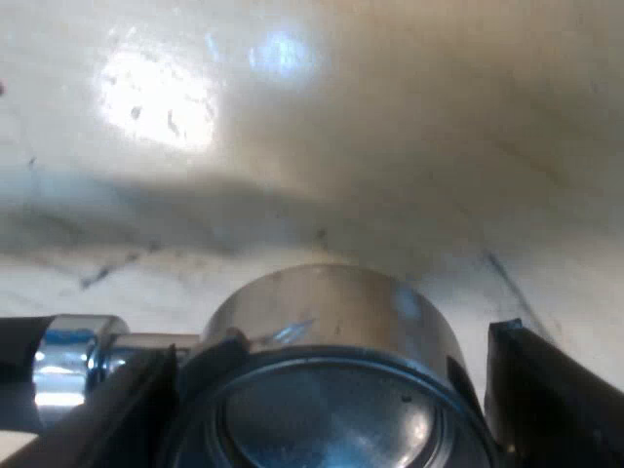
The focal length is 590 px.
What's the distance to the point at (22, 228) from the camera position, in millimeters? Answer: Its depth is about 187 millimeters.
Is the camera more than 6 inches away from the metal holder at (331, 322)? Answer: No
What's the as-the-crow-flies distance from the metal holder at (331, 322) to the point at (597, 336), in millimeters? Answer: I get 122 millimeters.
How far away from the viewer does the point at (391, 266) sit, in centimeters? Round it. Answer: About 18 centimeters.
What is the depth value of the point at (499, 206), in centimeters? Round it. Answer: I'd say 17 centimeters.
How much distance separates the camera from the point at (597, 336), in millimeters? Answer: The depth is 189 millimeters.
